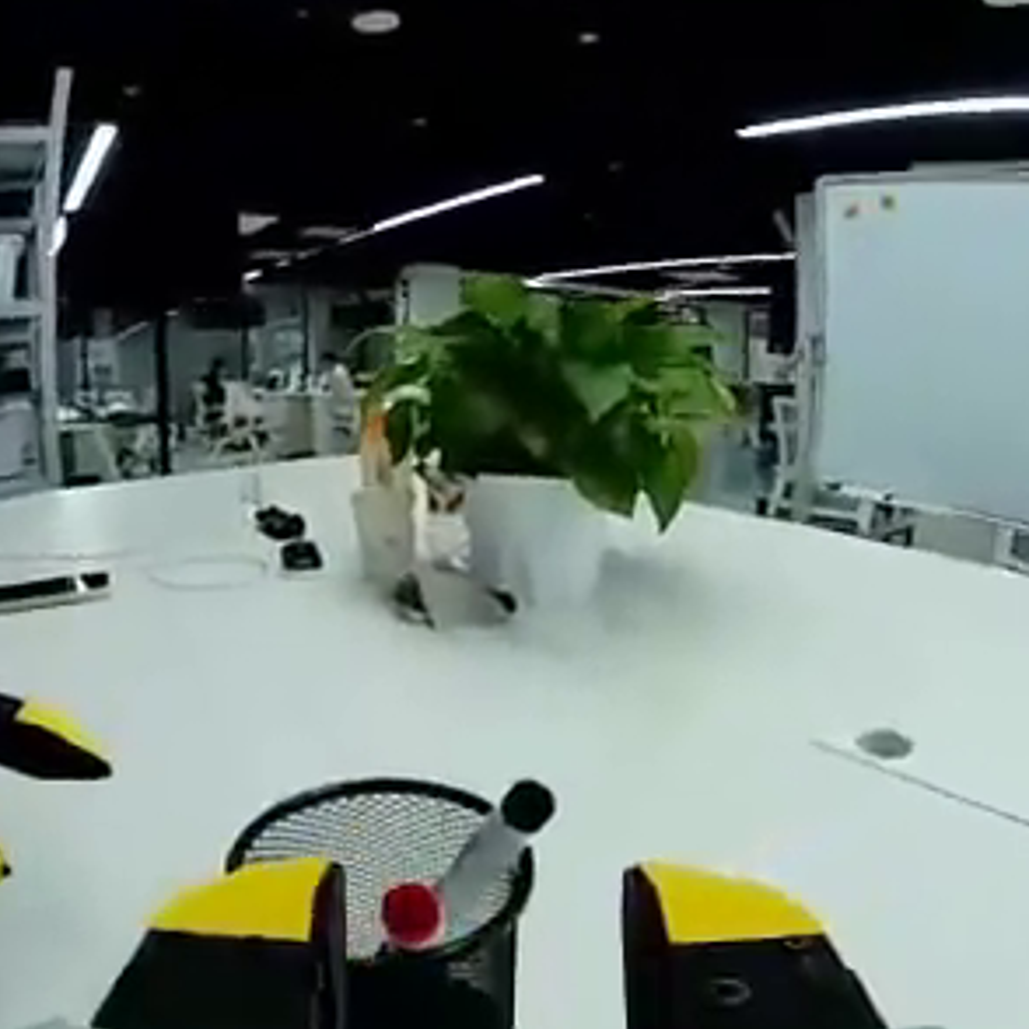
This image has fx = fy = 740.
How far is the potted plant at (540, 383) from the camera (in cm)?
70.9
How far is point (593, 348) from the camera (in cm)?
68.1
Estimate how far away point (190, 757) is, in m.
0.45
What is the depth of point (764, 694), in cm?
52.1
